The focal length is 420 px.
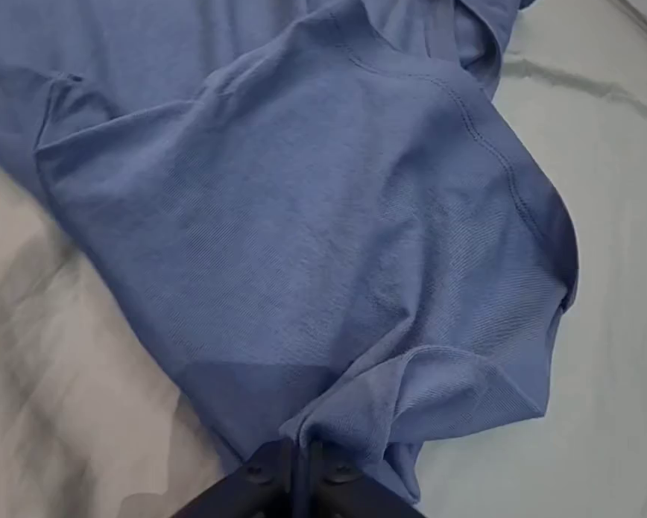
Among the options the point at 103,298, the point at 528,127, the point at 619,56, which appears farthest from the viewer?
the point at 619,56

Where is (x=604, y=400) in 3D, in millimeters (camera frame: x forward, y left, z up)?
(171, -139, -68)

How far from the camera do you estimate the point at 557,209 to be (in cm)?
16.9

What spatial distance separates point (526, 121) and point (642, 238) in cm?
11.8

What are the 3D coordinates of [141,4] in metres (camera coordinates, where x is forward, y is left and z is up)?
(0.186, 0.096, 0.137)

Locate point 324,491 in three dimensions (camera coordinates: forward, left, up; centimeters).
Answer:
(8.1, -0.1, -4.9)

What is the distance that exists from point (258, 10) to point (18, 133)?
0.457 ft

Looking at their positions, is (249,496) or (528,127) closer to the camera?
(249,496)

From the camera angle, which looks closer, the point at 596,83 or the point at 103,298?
the point at 103,298

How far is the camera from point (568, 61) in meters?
0.336

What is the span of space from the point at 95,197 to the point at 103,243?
0.016m

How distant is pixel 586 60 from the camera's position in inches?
14.26

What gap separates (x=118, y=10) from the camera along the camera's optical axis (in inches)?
7.10

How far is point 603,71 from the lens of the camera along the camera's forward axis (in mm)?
371

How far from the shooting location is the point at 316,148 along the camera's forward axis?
0.162m

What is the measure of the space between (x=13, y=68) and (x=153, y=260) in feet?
0.403

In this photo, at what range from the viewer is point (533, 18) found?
0.362 m

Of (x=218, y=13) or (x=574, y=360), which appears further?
(x=218, y=13)

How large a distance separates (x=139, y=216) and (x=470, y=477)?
14.8 cm

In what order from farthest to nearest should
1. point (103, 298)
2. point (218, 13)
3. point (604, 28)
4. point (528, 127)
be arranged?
point (604, 28) → point (528, 127) → point (218, 13) → point (103, 298)

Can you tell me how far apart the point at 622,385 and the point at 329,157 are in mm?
186

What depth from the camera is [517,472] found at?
14.1 cm

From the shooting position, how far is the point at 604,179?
25.3 cm
